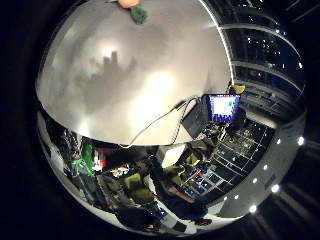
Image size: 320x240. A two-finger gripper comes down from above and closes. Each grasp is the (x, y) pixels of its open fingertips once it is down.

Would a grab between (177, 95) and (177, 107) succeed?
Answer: No

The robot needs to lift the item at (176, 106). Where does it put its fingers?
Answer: [[175, 113], [176, 102]]

